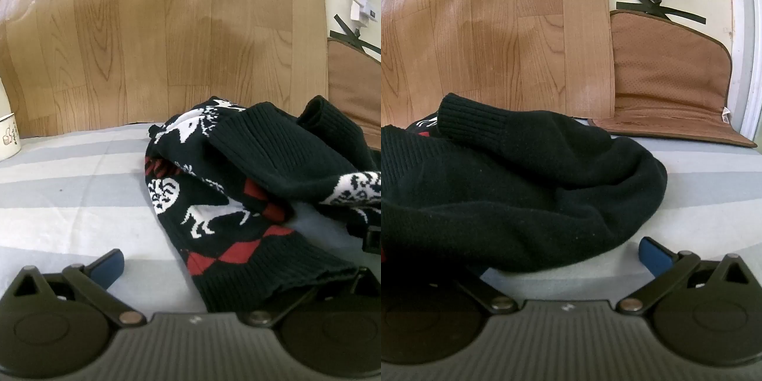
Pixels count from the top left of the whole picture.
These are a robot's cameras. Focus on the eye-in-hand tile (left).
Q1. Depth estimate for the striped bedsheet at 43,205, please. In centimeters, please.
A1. I'd say 21.3 cm.

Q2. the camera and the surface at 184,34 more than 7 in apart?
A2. yes

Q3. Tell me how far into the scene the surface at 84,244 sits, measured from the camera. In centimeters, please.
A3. Approximately 17.1 cm.

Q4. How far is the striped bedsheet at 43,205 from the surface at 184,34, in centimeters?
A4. About 38.2 cm, straight-line.

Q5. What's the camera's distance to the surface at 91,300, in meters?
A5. It's about 0.066 m away.

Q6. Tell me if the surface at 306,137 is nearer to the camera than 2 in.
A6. no

